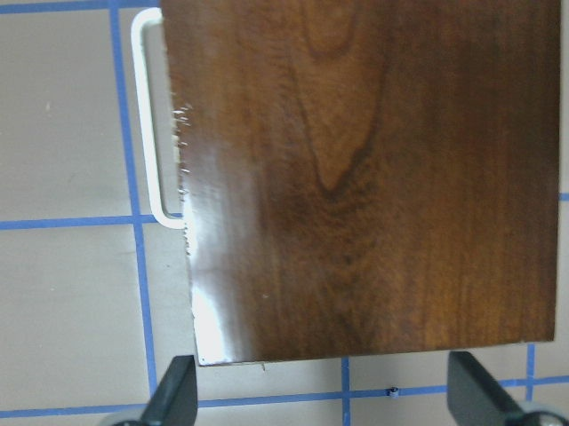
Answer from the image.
> Still short of the silver bent handle at [151, 17] after the jaws advance 10 cm straight ahead? Answer yes or no.
Yes.
> what in-plane offset gets the end effector aligned with the silver bent handle at [151, 17] in the wrist cam view
Tell me briefly.
Move the gripper 11.5 cm to the left and 18.8 cm up.
